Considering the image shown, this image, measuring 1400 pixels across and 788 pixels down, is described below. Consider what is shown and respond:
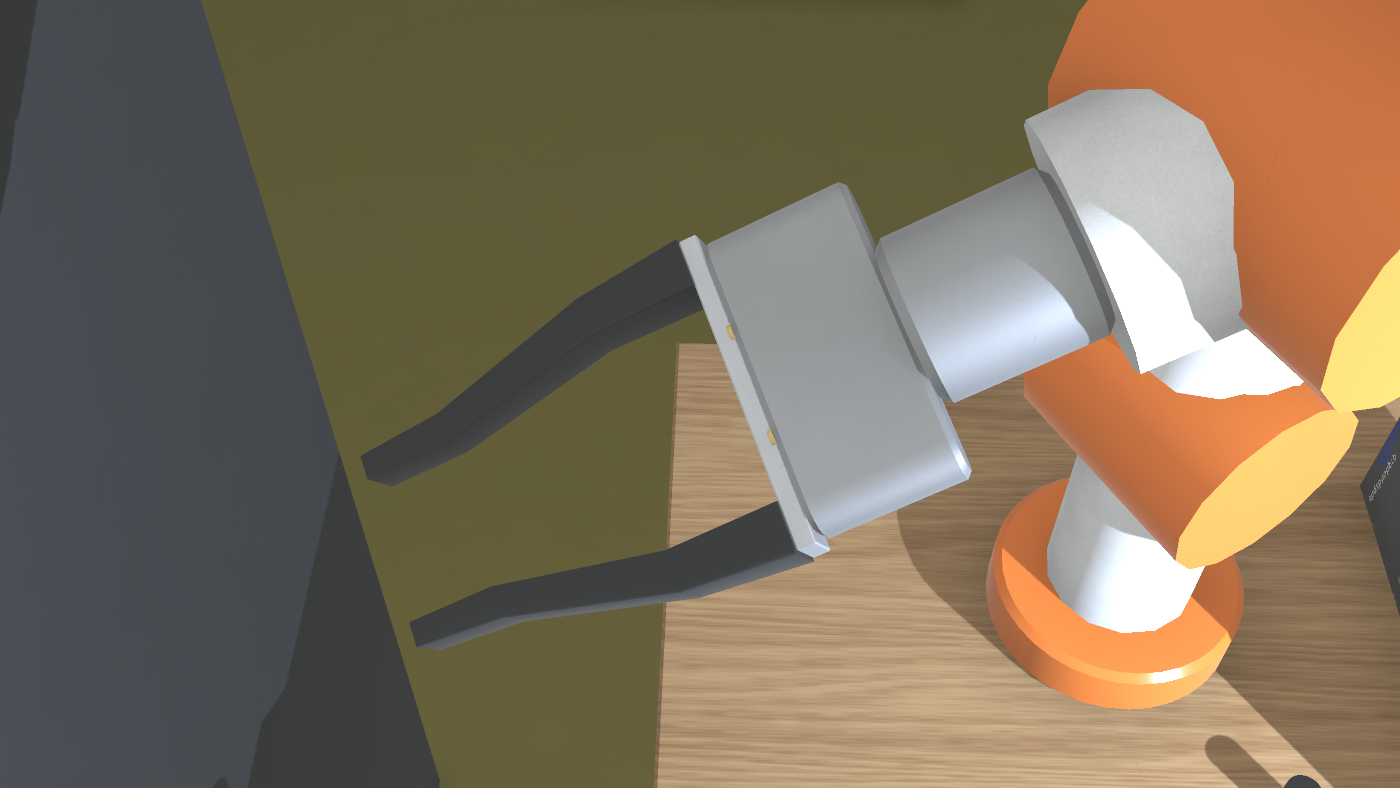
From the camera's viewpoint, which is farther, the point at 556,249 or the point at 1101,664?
the point at 556,249

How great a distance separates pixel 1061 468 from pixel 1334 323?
543mm

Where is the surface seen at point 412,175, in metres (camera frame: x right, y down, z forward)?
(-0.396, -0.301, 2.063)

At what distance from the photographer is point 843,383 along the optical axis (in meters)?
0.419

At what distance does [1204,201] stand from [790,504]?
0.136 meters

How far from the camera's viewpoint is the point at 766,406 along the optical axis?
1.396 ft

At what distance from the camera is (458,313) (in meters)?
1.900

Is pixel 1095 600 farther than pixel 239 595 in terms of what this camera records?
No

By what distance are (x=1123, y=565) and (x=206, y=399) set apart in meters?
0.484

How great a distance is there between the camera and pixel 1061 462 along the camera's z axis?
2.942ft

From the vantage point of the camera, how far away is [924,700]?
0.796 metres

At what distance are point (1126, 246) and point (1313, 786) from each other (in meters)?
0.468

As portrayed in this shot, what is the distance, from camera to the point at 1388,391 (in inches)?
15.94

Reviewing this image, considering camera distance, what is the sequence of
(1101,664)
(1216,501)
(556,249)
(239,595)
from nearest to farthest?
1. (1216,501)
2. (1101,664)
3. (239,595)
4. (556,249)

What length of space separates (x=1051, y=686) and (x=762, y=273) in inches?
17.43

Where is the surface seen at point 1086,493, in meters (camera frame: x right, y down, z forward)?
(0.189, 0.049, 0.734)

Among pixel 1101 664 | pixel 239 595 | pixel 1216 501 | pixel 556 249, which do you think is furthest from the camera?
pixel 556 249

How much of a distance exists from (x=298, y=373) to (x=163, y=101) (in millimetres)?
273

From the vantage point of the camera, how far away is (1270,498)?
679 millimetres

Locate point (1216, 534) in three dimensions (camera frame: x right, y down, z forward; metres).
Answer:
(0.233, 0.063, 0.675)

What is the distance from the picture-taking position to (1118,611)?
30.30 inches

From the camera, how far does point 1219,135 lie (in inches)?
14.74

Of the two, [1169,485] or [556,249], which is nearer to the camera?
[1169,485]
